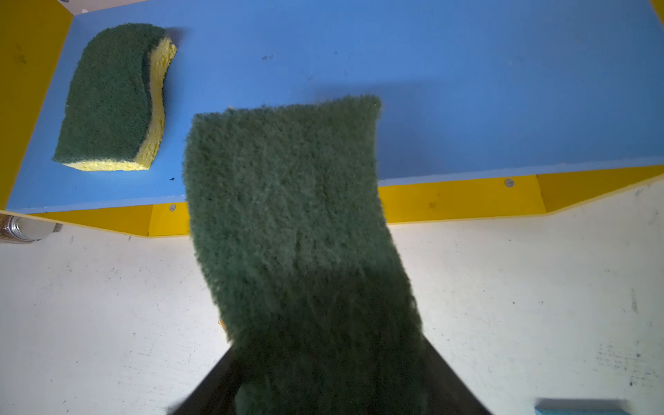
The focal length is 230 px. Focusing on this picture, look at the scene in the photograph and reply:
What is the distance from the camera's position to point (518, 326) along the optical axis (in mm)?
239

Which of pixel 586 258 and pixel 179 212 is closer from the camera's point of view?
pixel 586 258

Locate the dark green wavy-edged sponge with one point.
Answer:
(295, 215)

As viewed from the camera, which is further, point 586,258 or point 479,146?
point 586,258

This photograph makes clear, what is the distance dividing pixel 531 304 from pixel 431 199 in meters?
0.14

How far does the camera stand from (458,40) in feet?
0.56

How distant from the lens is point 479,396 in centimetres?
22.9

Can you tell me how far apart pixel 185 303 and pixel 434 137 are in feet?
1.09

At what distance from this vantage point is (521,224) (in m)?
0.26

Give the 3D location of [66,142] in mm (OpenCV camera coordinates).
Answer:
(-195, -42, 172)

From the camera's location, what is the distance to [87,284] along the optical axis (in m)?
0.32

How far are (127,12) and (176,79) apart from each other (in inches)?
4.38

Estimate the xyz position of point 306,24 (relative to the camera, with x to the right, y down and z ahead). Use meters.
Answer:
(-0.020, -0.140, 0.194)

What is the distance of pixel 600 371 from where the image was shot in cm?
22.1

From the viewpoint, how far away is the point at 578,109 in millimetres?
144

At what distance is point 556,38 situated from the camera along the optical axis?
15.9 centimetres

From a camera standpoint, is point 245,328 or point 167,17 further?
point 167,17

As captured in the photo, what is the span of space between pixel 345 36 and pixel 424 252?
219 mm
